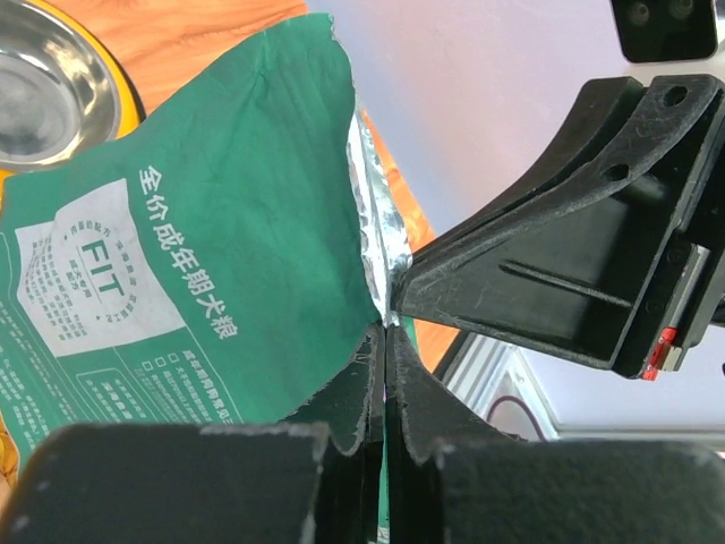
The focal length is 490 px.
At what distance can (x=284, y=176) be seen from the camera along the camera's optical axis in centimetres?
14.2

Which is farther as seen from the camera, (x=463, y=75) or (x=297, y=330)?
(x=463, y=75)

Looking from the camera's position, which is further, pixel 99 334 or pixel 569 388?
pixel 569 388

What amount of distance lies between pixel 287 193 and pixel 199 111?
3.7 centimetres

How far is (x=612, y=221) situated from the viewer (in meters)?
0.160

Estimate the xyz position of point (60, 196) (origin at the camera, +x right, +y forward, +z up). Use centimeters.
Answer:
(-11.3, 18.8, 2.8)

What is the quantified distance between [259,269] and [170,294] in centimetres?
3.9

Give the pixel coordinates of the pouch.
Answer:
[184, 227]

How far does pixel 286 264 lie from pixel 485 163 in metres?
0.598

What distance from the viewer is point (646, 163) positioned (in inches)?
5.71

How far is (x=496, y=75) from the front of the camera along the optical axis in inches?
24.44

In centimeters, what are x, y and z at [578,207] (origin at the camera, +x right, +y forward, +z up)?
(6.7, 14.8, 2.0)

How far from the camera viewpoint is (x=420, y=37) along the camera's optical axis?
0.649 metres

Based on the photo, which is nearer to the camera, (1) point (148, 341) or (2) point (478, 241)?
(2) point (478, 241)

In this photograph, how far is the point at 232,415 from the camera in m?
0.185

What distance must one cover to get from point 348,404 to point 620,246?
0.403 ft

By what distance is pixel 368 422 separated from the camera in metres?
0.080

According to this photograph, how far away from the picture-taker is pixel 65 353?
0.659 ft
